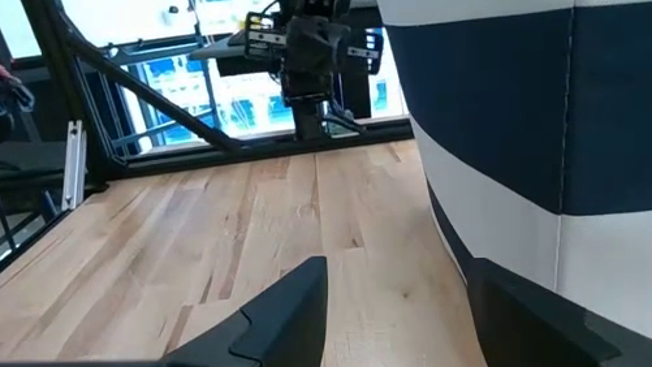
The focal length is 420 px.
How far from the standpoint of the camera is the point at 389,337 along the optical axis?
311 mm

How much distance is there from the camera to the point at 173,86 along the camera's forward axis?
3.450 metres

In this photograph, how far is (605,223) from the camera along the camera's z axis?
0.134m

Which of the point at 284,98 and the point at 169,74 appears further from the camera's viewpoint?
the point at 169,74

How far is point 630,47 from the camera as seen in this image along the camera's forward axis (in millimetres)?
108

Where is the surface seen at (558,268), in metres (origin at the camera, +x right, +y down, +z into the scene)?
(0.083, 0.030, 0.142)

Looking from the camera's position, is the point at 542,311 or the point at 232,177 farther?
the point at 232,177

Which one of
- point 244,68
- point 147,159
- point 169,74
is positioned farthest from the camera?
point 169,74

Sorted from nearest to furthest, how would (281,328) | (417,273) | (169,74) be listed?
(281,328), (417,273), (169,74)

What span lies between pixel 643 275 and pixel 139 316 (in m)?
0.380

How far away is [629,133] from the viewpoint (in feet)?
0.392

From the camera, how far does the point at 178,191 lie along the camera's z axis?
2.171 ft

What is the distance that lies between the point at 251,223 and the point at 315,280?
1.476 feet

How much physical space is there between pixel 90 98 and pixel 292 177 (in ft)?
1.182

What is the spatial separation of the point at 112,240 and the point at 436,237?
1.288 ft

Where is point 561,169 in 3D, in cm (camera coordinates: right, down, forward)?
(7.5, -0.4, 12.9)

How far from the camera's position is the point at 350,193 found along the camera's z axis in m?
0.566

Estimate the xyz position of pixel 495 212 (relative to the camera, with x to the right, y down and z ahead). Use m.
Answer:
(0.077, 0.013, 0.186)

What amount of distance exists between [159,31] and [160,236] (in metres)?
2.976

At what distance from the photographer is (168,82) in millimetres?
3430

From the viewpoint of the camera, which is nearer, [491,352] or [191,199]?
[491,352]

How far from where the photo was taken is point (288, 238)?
47.6 cm

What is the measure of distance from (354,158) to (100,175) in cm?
43.5
